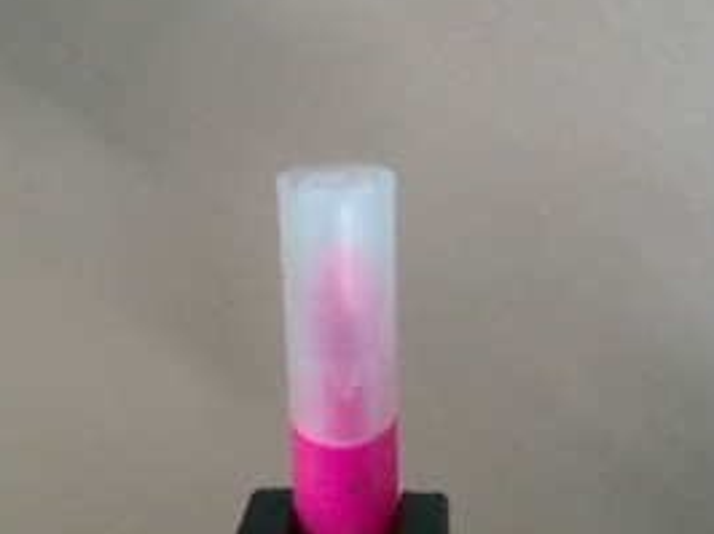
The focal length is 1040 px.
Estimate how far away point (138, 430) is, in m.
0.337
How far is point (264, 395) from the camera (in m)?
0.329
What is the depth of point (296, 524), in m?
0.152
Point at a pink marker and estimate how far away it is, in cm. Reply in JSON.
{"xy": [336, 207], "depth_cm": 13.2}
